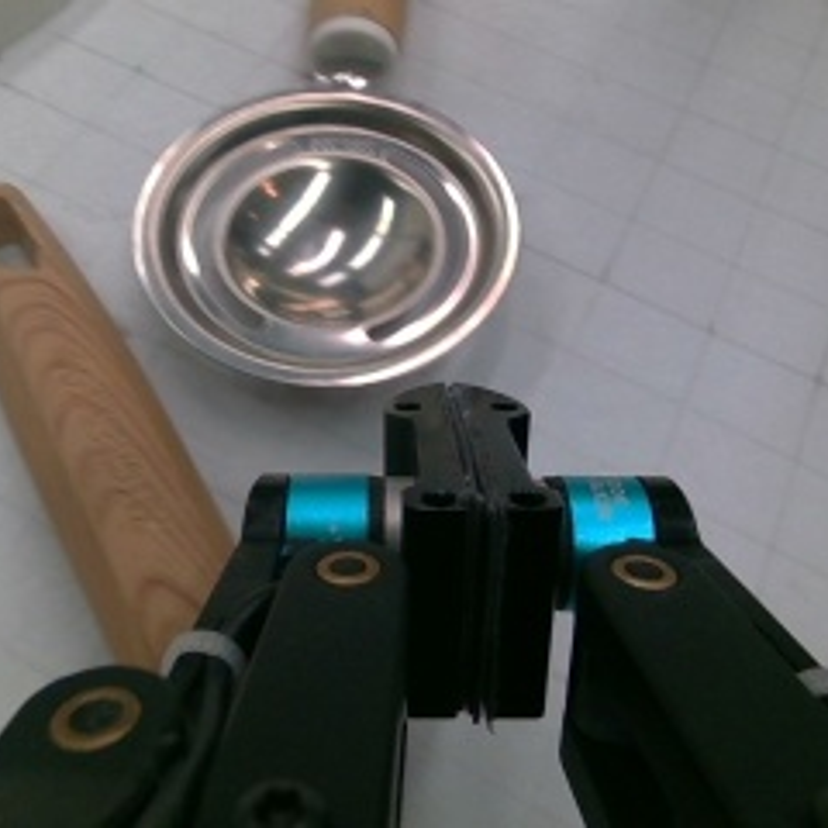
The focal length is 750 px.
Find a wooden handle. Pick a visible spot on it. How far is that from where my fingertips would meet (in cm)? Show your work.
Where the fingertips would meet: at (440, 462), depth: about 11.4 cm
Wooden handle: at (129, 505), depth: about 11.6 cm
Forward = object depth - fingertip depth = 11.6 - 11.4 = 0.2 cm
Right of the fingertips: about -4.8 cm
Down from the fingertips: about 0.7 cm
Distance = sqrt(forward^2 + right^2 + down^2) = sqrt(0.2^2 + (-4.8)^2 + 0.7^2) = 4.9 cm
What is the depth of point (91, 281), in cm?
15.2
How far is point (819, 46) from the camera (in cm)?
19.7
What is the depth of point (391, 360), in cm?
13.1
